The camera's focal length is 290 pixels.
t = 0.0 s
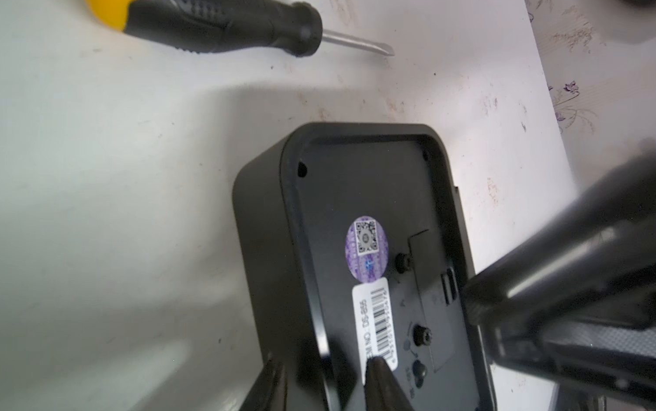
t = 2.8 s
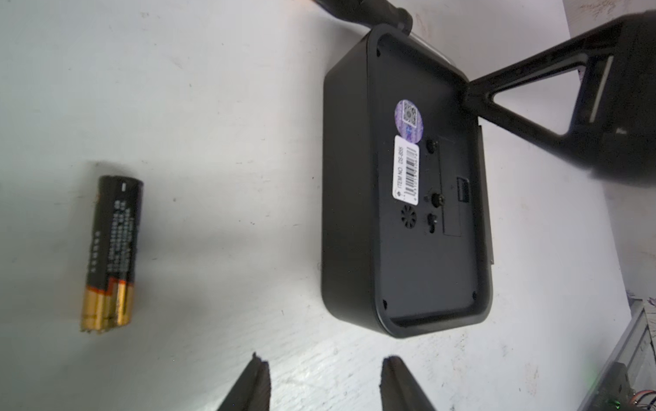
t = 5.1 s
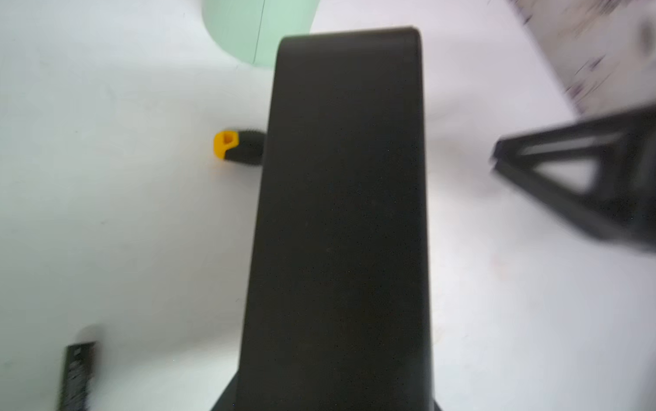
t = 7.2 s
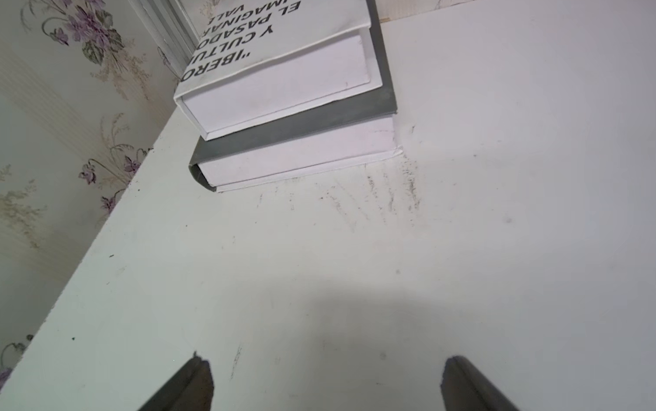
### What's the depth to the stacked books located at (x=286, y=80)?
21.7 centimetres

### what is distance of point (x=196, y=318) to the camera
20.4 centimetres

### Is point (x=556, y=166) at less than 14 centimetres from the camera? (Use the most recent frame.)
no

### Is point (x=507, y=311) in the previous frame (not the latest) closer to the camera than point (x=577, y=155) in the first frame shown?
yes

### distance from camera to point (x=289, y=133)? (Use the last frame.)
23.1 centimetres

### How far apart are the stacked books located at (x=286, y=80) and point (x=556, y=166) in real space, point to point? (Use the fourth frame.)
19.3 centimetres

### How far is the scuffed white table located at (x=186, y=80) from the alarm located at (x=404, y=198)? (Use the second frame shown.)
11.5 centimetres

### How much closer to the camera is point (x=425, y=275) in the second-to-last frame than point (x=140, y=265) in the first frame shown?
2.9 centimetres

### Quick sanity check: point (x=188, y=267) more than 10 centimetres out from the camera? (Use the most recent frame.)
yes

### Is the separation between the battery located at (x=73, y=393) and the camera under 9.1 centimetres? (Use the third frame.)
no

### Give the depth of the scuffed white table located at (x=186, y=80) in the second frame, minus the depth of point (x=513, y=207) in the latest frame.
-5.2 centimetres

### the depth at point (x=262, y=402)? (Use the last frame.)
16.3 centimetres

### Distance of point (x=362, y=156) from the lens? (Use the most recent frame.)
23.7 centimetres

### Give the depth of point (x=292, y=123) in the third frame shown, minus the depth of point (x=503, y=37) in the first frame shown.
-28.3 centimetres

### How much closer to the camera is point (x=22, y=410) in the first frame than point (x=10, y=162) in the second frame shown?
2.2 centimetres

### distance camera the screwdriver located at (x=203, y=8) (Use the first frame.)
9.4 centimetres

